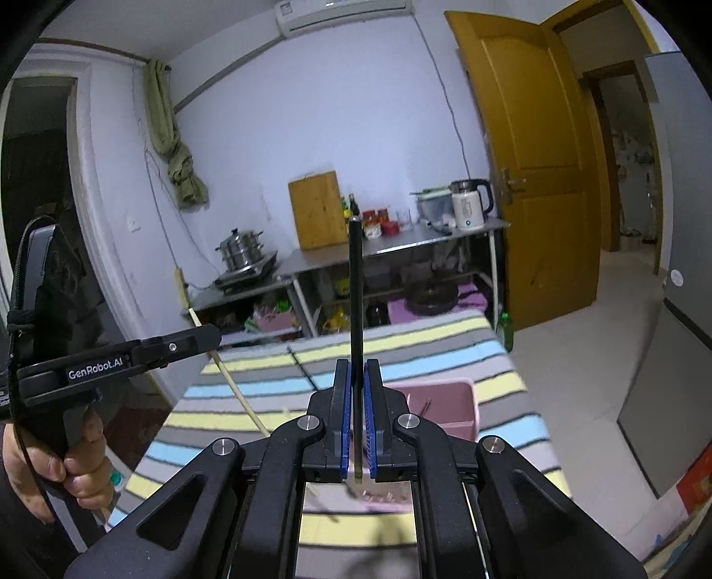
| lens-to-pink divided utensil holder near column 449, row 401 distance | 0.28 m |
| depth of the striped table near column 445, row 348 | 0.54 m |
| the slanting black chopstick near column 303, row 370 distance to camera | 0.60 m |
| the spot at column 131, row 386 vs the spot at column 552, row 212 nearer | the spot at column 552, row 212 |
